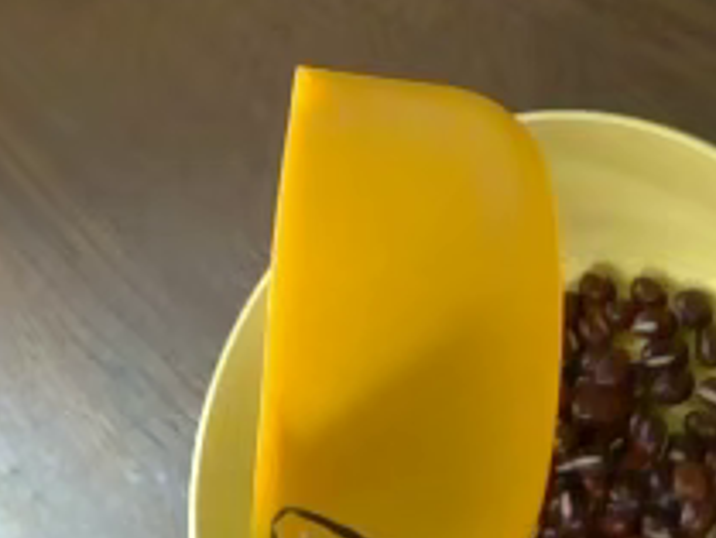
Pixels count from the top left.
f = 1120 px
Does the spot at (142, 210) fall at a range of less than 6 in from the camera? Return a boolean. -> False
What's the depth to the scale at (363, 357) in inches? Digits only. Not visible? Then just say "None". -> None
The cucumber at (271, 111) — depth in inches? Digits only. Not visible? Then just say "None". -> None
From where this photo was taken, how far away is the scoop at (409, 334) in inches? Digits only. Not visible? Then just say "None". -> 4.7
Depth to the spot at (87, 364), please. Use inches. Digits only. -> 13.9
